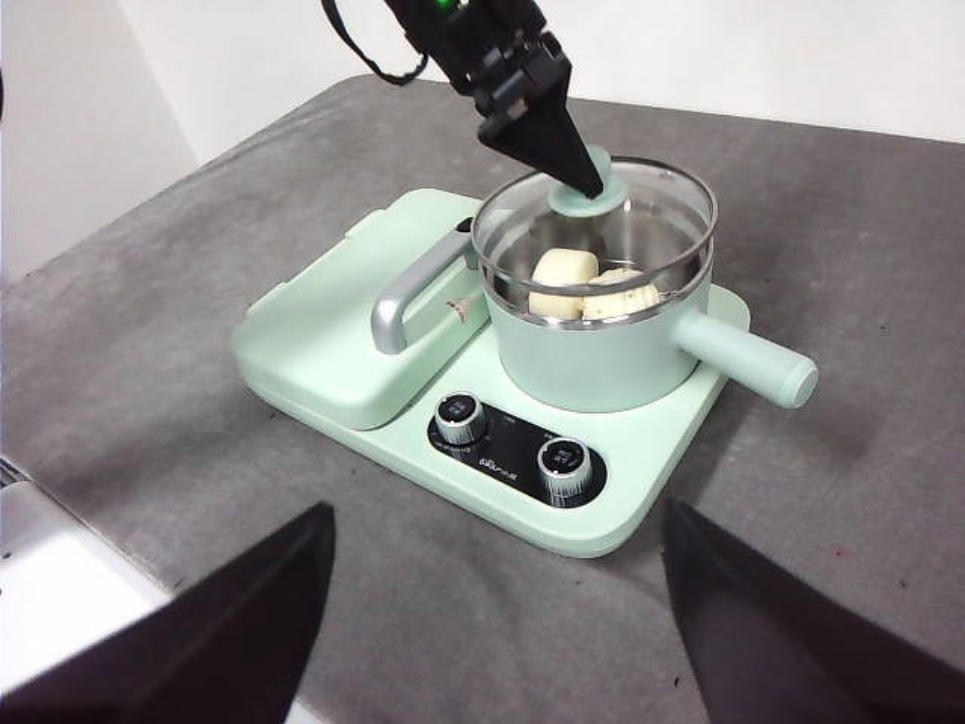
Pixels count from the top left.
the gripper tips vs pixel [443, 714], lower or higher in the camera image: Higher.
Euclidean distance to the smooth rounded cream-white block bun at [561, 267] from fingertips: 14.4in.
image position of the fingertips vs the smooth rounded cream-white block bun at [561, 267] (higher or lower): Lower.
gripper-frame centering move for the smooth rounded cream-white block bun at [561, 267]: Right by 1.8in, down by 1.6in.
